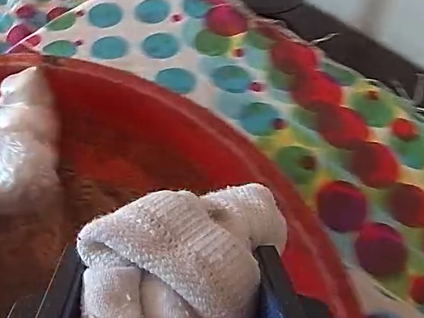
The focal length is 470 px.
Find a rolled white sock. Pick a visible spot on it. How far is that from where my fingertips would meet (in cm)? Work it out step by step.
Where the fingertips would meet: at (174, 268), depth: about 12.9 cm
Rolled white sock: at (172, 307), depth: about 9.5 cm
Ahead = object depth - fingertip depth = 9.5 - 12.9 = -3.4 cm
Right of the fingertips: about -0.1 cm
Down from the fingertips: about -0.1 cm
Straight-line distance = sqrt(ahead^2 + right^2 + down^2) = sqrt((-3.4)^2 + (-0.1)^2 + (-0.1)^2) = 3.4 cm
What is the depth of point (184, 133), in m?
0.22
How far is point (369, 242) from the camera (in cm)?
21.6
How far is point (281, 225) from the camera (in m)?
0.13
